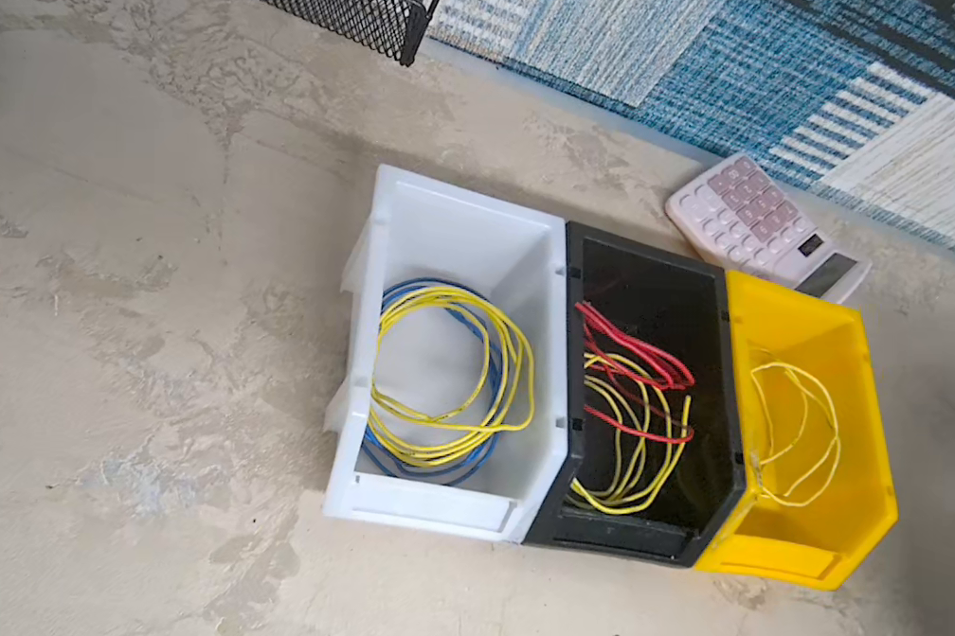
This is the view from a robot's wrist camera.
Is the white bin seen at (437, 230) to the left or right of the black bin seen at (657, 292) in the image?
(A) left
(B) right
A
In the image, to move the yellow bin seen at (809, 545) to the white bin seen at (437, 230), is the direction down or up?
(A) up
(B) down
A
Relative to the black bin seen at (657, 292), where is the yellow bin seen at (809, 545) along the camera's left/right, up/down and forward/back axes?
(A) left 100 millimetres, then up 159 millimetres, then back 5 millimetres
(B) right 100 millimetres, then down 159 millimetres, then back 5 millimetres
(C) right 100 millimetres, then up 159 millimetres, then back 5 millimetres
(D) left 100 millimetres, then down 159 millimetres, then back 5 millimetres
B
Is the white bin seen at (437, 230) too wide relative to a 200 millimetres gripper opening?
(A) Yes
(B) No
B
